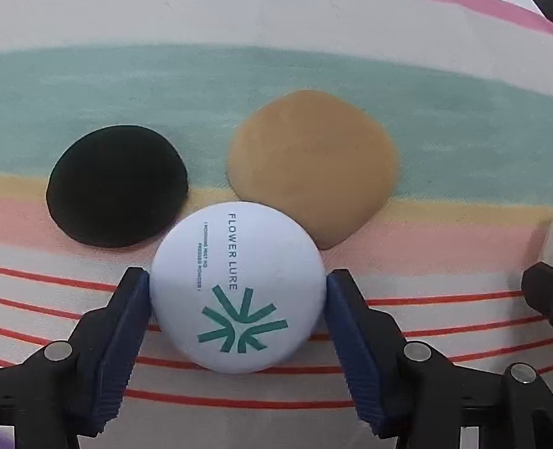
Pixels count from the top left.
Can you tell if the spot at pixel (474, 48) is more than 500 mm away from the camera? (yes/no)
no
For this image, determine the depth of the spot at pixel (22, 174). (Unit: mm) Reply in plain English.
It's 139 mm away.
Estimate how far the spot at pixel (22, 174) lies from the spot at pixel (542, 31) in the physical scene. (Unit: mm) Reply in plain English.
Roughly 391 mm in a straight line.
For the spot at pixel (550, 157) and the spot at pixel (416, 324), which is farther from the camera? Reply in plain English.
The spot at pixel (550, 157), it's more distant.
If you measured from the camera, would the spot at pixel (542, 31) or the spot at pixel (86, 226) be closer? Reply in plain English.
The spot at pixel (86, 226) is closer to the camera.
